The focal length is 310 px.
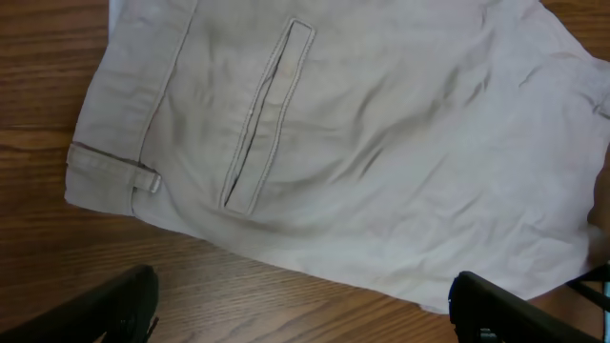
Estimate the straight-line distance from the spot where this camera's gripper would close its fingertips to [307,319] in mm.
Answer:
208

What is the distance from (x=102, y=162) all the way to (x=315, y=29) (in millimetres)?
160

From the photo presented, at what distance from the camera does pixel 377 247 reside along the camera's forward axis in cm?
26.9

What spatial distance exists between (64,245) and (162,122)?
10.9 centimetres

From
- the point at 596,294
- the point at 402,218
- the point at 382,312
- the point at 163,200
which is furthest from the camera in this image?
the point at 596,294

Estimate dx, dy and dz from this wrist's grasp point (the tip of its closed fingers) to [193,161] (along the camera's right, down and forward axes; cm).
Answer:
(-6.6, -4.0, 8.9)

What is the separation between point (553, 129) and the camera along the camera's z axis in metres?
0.357

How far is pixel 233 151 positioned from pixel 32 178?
126mm

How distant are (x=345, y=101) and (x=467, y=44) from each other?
0.431 ft

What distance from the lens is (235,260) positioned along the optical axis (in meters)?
0.245

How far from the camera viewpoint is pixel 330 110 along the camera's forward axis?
224 mm

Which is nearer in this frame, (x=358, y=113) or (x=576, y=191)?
(x=358, y=113)

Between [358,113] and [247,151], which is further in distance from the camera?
[358,113]

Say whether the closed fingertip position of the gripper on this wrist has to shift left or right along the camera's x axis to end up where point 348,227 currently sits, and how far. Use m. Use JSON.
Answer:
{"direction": "right", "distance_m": 0.035}

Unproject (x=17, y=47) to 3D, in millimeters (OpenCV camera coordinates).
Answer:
(-167, -73, 178)

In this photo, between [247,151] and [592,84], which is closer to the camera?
[247,151]

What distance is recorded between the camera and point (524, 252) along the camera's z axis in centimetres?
36.5

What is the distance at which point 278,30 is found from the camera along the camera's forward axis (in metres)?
0.206

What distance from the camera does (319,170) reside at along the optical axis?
0.726 ft

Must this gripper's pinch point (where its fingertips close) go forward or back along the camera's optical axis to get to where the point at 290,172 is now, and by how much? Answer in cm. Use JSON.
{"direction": "forward", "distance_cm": 11.0}

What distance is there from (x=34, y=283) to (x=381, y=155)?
25.6 centimetres

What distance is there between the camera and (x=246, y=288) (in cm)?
25.2

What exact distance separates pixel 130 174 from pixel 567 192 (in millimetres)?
476

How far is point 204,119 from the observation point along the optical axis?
0.617ft

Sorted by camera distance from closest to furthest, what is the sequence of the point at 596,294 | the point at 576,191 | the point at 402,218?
the point at 402,218
the point at 596,294
the point at 576,191

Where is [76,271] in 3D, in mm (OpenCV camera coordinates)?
(-154, 66, 206)

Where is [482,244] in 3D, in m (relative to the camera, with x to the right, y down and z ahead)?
(0.191, 0.078, 0.332)
